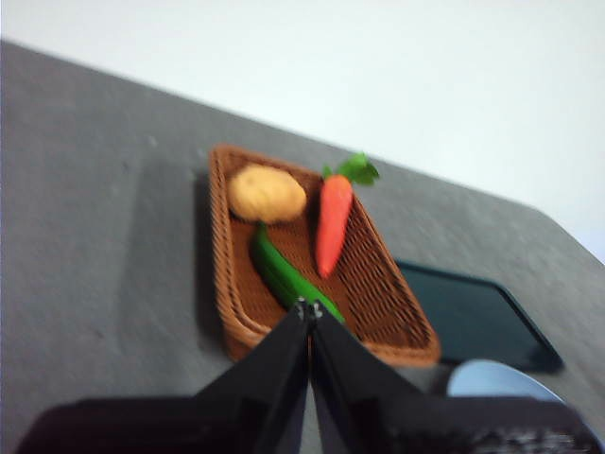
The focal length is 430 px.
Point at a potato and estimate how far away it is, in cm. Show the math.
Location: (267, 194)
Edges: (263, 221), (269, 167)
Span in pixels = sqrt((269 - 263)^2 + (221 - 167)^2) = 54 px
Physical span ≈ 6.3 cm
Depth = focal length * physical span / span in pixels = 430 * 6.3 / 54 = 50.2 cm
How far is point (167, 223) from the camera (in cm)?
44.0
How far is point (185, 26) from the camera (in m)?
0.654
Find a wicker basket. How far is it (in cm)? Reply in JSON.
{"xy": [228, 274], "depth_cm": 32.4}
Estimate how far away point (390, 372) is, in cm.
8.7
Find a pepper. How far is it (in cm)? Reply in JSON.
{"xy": [281, 272], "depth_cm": 39.7}
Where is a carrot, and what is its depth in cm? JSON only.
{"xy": [331, 220], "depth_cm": 49.0}
